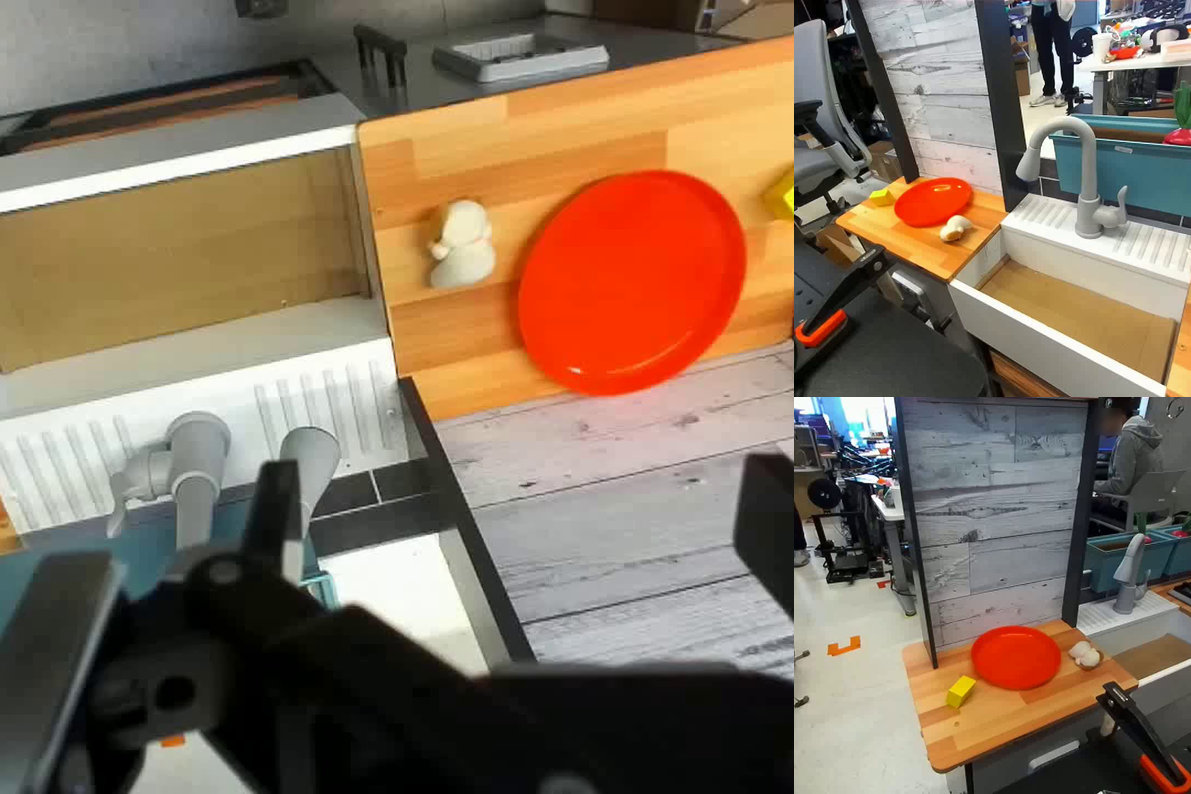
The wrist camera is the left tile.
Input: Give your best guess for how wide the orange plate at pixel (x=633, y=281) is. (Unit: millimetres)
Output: 189 millimeters.
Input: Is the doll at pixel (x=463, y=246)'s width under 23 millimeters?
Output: Nope.
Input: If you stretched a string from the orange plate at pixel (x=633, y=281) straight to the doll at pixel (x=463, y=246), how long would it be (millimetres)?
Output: 150 millimeters.
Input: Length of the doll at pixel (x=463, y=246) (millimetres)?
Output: 64 millimeters.
